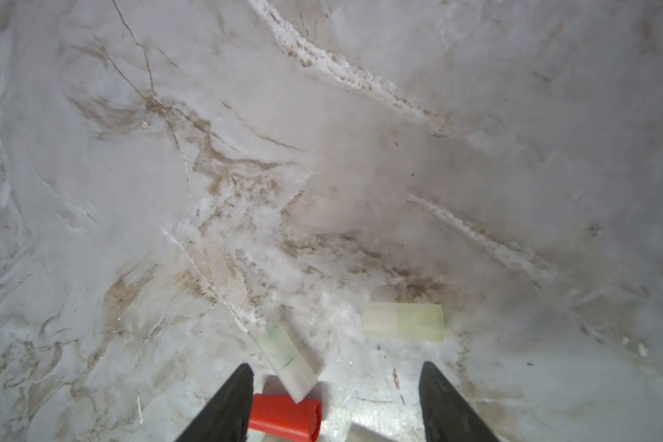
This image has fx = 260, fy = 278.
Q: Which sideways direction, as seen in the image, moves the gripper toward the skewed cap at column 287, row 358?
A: left
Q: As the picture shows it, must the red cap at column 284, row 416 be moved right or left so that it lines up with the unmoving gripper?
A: right
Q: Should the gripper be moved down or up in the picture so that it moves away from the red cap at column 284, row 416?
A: up
